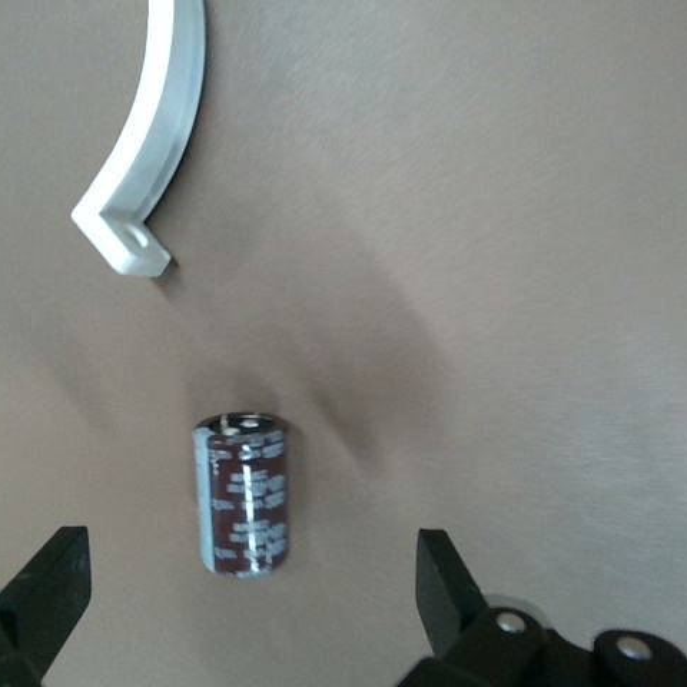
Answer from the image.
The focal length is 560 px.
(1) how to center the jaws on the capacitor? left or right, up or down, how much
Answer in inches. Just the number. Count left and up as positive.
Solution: [0.1, 0.7]
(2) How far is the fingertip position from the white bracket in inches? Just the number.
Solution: 5.1
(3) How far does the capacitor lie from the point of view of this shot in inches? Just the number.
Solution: 6.7
